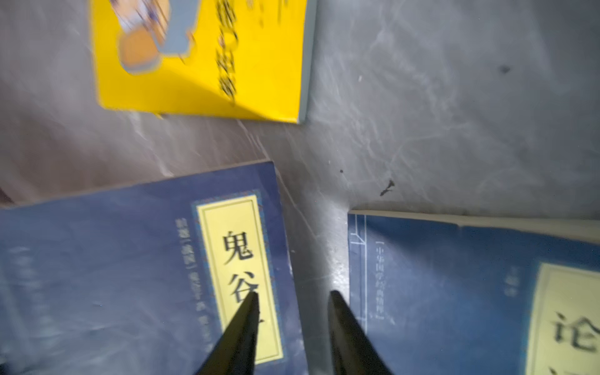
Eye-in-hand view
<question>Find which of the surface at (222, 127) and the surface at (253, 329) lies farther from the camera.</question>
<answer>The surface at (222, 127)</answer>
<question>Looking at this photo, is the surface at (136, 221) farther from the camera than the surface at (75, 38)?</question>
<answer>No</answer>
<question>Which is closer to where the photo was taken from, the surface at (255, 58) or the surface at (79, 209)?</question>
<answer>The surface at (79, 209)</answer>
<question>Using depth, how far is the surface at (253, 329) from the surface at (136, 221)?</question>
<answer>Approx. 7.4 centimetres</answer>
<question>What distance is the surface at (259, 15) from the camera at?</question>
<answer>Approx. 13.3 centimetres</answer>
